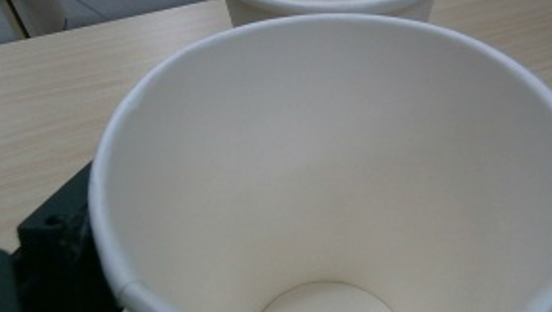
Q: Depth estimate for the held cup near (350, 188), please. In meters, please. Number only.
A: 0.125
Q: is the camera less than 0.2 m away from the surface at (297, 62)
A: Yes
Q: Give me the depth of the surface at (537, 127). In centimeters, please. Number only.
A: 7.4
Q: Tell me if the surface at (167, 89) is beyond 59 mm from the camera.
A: Yes
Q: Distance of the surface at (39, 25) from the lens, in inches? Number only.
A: 54.9
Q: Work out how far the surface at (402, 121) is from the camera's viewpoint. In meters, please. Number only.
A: 0.102
